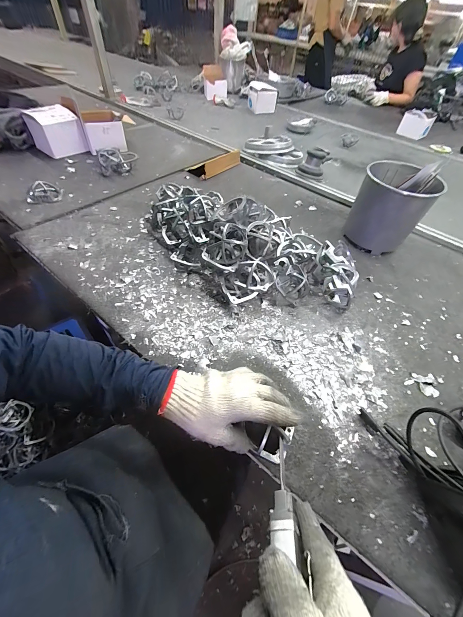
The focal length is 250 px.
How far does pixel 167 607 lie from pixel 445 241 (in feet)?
3.420

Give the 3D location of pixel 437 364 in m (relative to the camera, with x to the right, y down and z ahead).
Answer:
(0.404, 0.110, 0.490)

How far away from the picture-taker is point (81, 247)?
0.610m

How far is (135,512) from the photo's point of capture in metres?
0.358

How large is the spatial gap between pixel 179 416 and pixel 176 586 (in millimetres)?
248

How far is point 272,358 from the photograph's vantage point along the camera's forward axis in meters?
0.466

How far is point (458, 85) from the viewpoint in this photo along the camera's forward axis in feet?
5.927

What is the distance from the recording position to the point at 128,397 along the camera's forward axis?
336mm

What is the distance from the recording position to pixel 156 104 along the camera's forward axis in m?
1.405

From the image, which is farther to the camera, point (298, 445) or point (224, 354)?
point (224, 354)

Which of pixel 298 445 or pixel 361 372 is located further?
pixel 361 372

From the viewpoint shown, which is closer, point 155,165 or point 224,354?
point 224,354

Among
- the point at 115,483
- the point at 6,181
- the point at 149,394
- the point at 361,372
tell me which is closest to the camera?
the point at 149,394

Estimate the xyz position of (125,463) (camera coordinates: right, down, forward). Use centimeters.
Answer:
(-17.5, 25.6, 41.3)

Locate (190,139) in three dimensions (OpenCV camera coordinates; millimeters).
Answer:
(-185, -756, 1121)

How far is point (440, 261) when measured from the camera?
2.313 ft

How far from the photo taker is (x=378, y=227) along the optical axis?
2.130 feet

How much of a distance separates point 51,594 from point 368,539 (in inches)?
13.42

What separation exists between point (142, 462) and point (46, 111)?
44.43 inches

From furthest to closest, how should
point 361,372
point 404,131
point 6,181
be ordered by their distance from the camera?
point 404,131 > point 6,181 > point 361,372

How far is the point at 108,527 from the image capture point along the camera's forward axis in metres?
0.311

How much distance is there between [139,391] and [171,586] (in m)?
0.273

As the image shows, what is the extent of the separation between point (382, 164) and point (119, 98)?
1558mm
